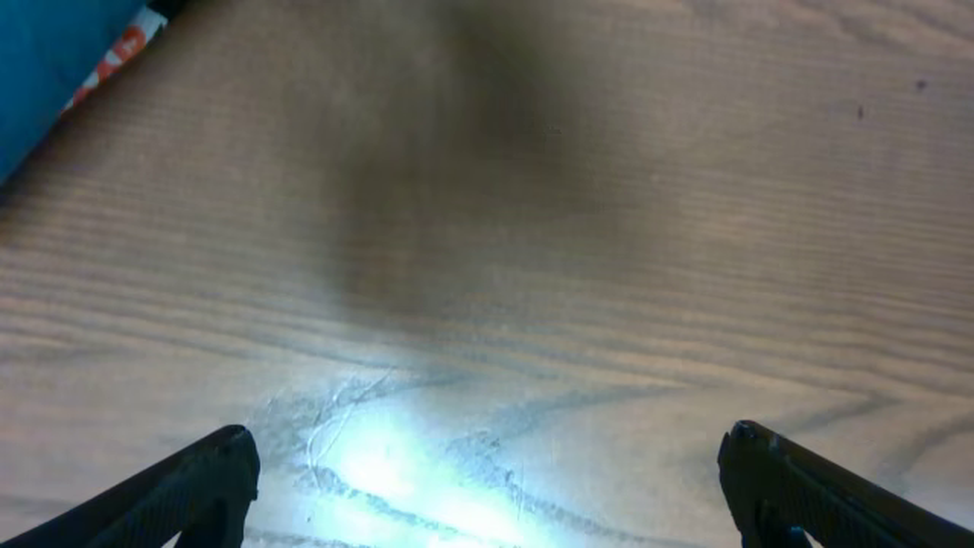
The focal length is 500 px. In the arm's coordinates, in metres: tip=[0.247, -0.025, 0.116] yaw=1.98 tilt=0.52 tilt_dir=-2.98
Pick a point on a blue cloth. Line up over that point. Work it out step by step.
Blue cloth: at (58, 32)
Spot straight below the gripper: (449, 363)
Offset right in the picture ≈ -0.128 m
Offset up in the picture ≈ 0.113 m
Picture right, in the arm's axes = (cos(yaw), sin(yaw)) = (cos(1.98), sin(1.98)) = (-0.398, 0.917)
Picture up, in the arm's axes = (-sin(yaw), cos(yaw)) = (-0.917, -0.398)
Move = offset right × picture right + offset up × picture up = -0.128 × (-0.398, 0.917) + 0.113 × (-0.917, -0.398) = (-0.053, -0.162) m
Target = tip + move = (0.247, -0.025) + (-0.053, -0.162) = (0.194, -0.187) m
Distance to move = √((-0.053)² + (-0.162)²) = 0.170 m
Lined up before the move (within 0.02 m)? 0.170 ≥ 0.02, so no
